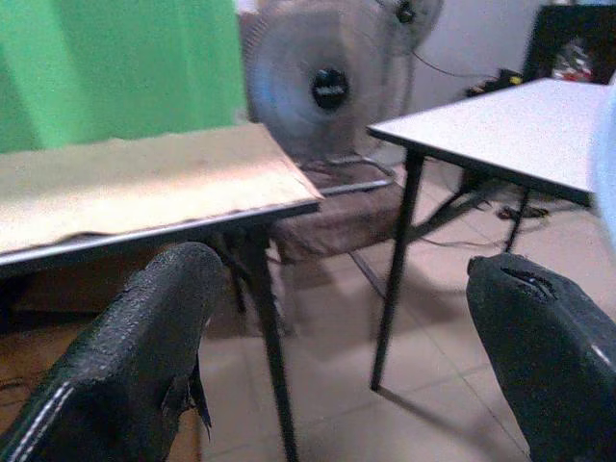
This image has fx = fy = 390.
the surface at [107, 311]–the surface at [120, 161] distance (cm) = 55
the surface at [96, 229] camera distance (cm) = 38
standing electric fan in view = yes
